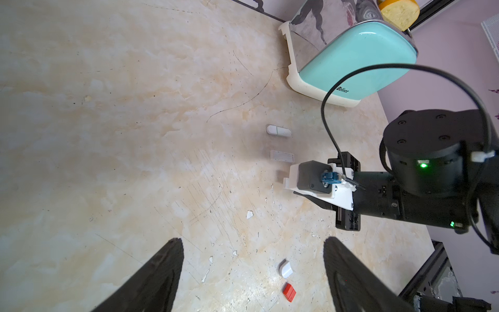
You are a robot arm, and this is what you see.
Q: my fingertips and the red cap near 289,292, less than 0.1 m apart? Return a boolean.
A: false
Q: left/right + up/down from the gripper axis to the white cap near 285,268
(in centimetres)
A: 5.5 cm to the right, 19.8 cm down
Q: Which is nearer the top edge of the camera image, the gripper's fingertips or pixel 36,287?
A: the gripper's fingertips
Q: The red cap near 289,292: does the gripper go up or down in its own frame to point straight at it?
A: down
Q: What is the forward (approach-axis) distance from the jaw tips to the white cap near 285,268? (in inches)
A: 4.2 in
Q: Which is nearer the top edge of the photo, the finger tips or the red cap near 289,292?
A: the finger tips
